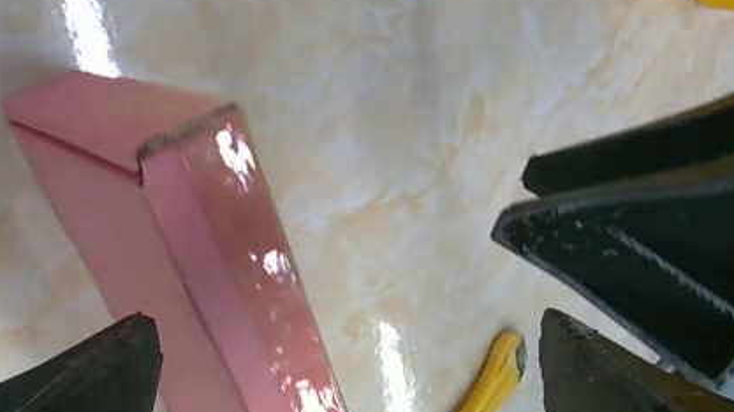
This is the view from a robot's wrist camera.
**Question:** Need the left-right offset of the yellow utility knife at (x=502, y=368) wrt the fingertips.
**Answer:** Right: 0.087 meters.

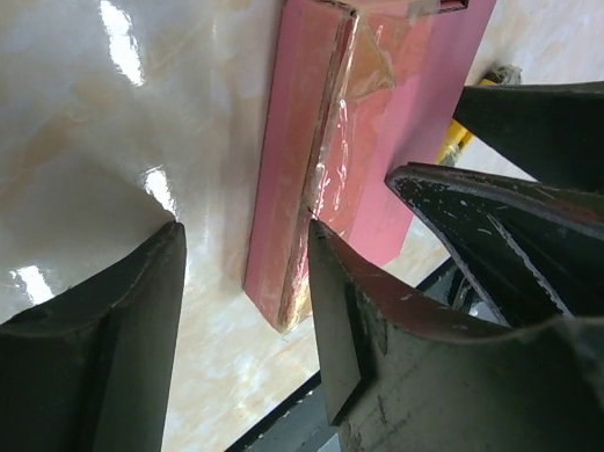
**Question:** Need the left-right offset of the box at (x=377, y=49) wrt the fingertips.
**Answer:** Right: 0.036 meters.

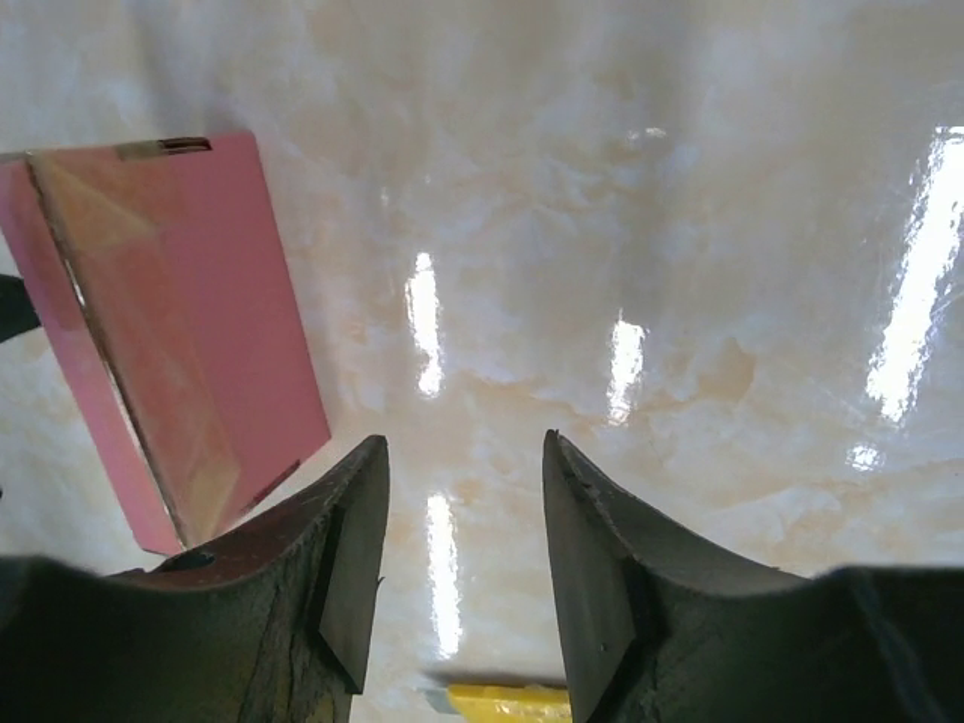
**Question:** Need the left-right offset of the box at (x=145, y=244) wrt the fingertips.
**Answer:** Left: 0.096 meters.

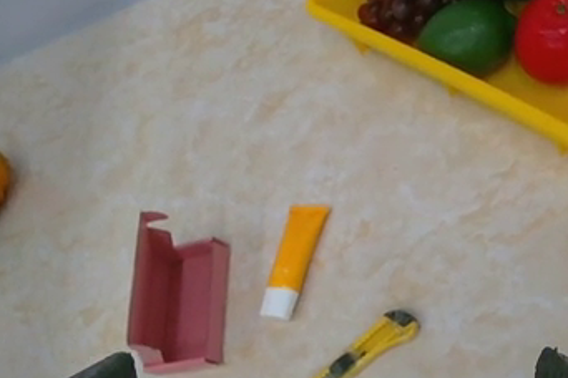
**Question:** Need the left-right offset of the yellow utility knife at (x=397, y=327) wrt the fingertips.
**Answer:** Right: 0.040 meters.

